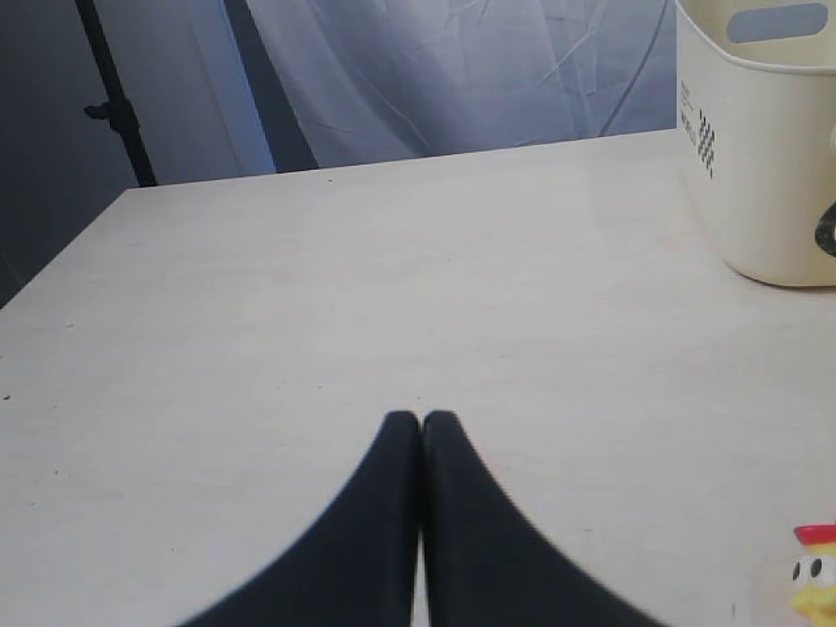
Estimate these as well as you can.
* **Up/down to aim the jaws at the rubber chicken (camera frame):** down
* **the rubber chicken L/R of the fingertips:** right
